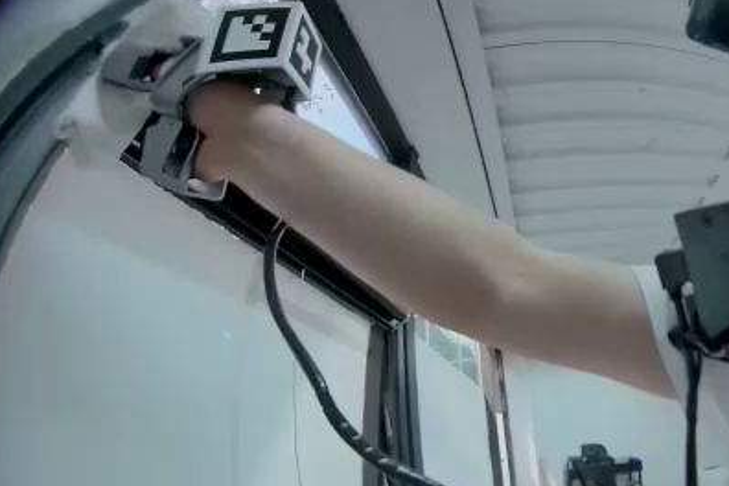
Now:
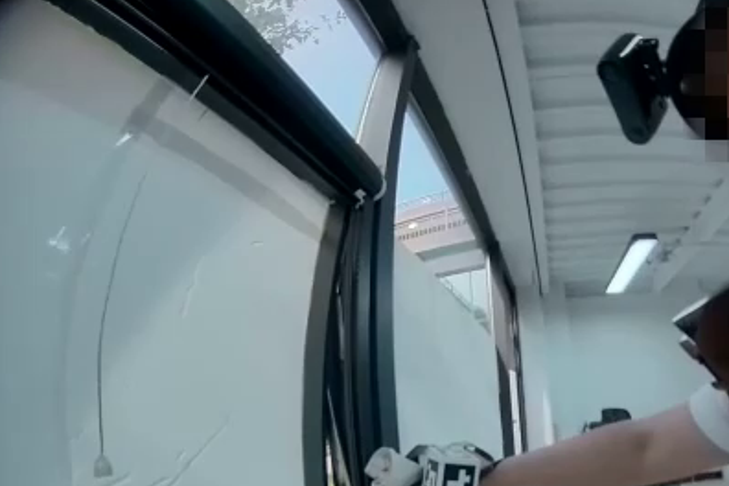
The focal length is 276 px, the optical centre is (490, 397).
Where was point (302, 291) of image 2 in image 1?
[362, 393]
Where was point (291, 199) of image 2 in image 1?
[348, 328]
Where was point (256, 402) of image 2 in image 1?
[343, 466]
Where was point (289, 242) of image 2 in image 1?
[349, 359]
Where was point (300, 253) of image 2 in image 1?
[356, 365]
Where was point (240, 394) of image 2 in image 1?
[335, 463]
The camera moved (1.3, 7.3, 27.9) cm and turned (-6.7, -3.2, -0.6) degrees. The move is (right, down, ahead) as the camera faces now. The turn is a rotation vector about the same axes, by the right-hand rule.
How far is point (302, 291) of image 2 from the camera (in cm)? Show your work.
Same point in image 1: (362, 393)
Lens distortion: too large to triangulate
Depth by eye ≈ 35.5 cm
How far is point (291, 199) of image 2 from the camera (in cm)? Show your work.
Same point in image 1: (348, 328)
Lens distortion: too large to triangulate
Depth by eye ≈ 31.2 cm
